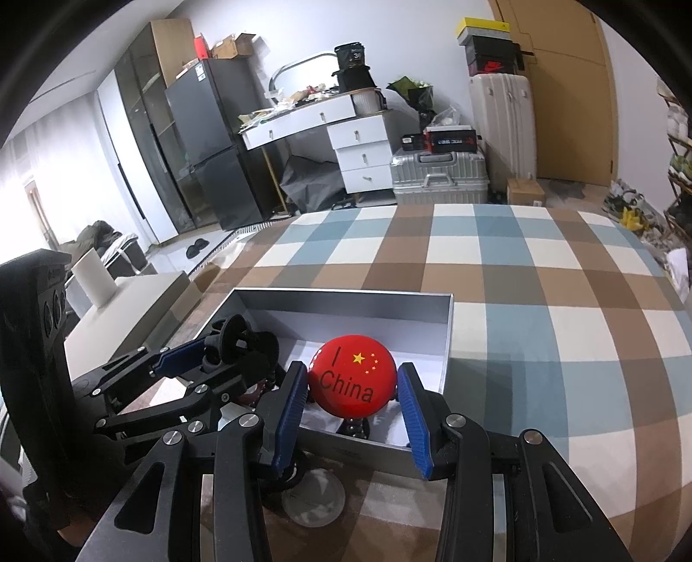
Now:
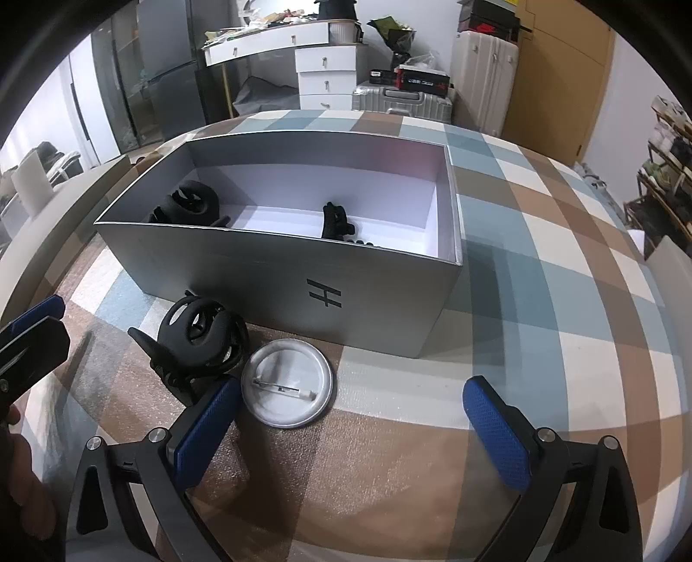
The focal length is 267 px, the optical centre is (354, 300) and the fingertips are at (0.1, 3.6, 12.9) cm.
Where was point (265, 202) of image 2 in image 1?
[311, 338]
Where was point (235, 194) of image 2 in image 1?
[286, 331]
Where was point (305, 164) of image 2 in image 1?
[337, 314]
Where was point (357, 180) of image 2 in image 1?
[382, 325]
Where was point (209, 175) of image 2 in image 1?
[260, 316]
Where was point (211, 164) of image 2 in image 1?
[260, 308]
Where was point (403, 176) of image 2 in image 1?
[419, 321]
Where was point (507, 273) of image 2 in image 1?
[523, 388]
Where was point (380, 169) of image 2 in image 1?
[399, 317]
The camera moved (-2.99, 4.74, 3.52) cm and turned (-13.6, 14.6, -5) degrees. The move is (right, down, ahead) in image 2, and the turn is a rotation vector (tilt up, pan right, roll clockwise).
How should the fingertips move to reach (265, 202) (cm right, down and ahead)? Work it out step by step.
Match in image 1: (311, 338)
Lens distortion: too large to triangulate
Depth by eye ≈ 18.1 cm
Right of the camera ≈ -6.6 cm
Down from the camera ≈ -7.3 cm
Offset = (right, down, depth) - fingertips = (-6.6, -7.3, 18.1) - (0.1, 3.6, 12.9) = (-6.7, -10.9, 5.2) cm
Between the fingers? no
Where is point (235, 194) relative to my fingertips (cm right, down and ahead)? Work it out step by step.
Match in image 1: (286, 331)
Lens distortion: too large to triangulate
Depth by eye ≈ 17.9 cm
Right of the camera ≈ -9.1 cm
Down from the camera ≈ -8.1 cm
Offset = (right, down, depth) - fingertips = (-9.1, -8.1, 17.9) - (0.1, 3.6, 12.9) = (-9.2, -11.7, 5.0) cm
Between the fingers? no
